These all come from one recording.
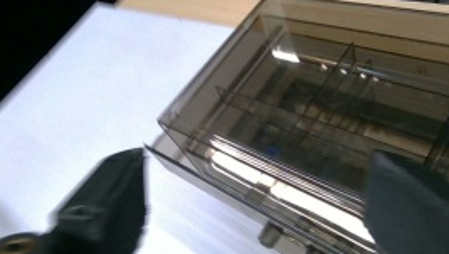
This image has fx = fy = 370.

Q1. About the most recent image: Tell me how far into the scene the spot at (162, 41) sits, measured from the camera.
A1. 49 cm

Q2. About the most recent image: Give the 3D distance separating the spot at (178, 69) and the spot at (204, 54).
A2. 3 cm

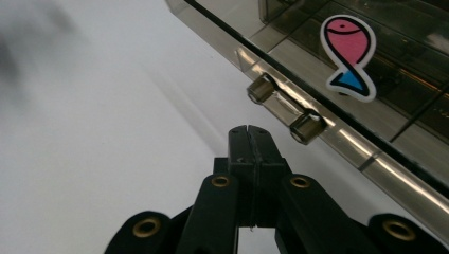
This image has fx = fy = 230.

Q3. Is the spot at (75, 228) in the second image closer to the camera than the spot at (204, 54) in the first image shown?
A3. Yep

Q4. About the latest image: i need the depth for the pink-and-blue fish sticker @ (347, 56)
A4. 10 cm

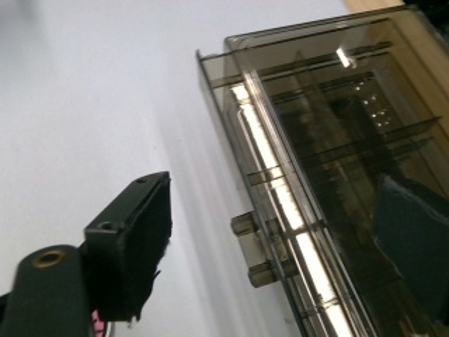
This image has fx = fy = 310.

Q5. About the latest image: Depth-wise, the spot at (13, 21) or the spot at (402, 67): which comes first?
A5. The spot at (402, 67)

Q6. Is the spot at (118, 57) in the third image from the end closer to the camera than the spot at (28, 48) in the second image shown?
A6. Nope

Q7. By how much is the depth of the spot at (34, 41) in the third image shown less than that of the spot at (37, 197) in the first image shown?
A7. 9 cm

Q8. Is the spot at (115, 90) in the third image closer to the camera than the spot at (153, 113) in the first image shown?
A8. Yep

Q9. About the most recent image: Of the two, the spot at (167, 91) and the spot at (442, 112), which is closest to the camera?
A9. The spot at (442, 112)

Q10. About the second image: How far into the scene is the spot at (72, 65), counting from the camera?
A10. 26 cm

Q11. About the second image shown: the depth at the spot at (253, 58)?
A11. 10 cm

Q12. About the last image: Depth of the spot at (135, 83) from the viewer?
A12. 29 cm

